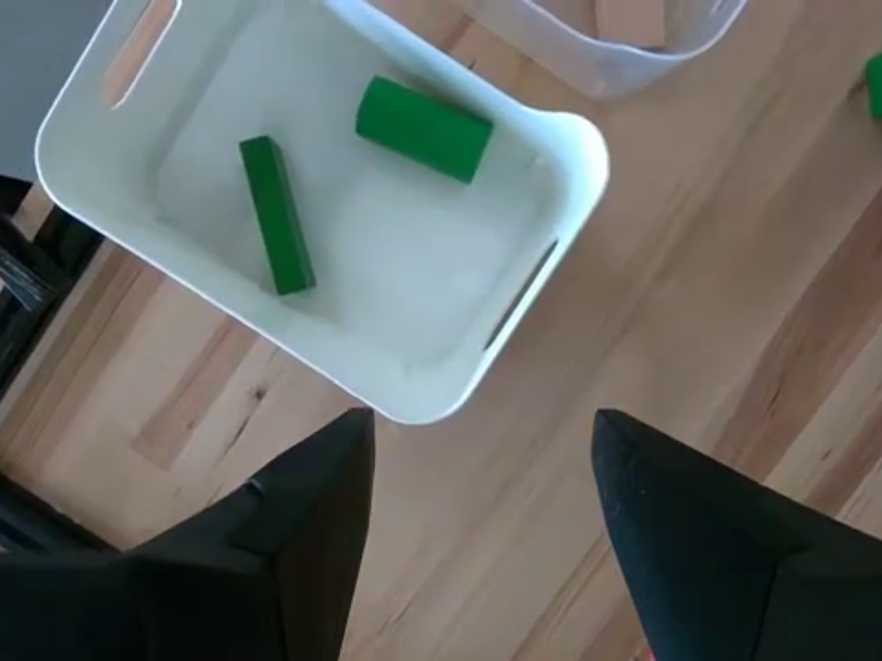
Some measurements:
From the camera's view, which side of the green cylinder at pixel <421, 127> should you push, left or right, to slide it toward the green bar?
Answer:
right
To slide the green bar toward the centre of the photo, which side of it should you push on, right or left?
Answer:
left
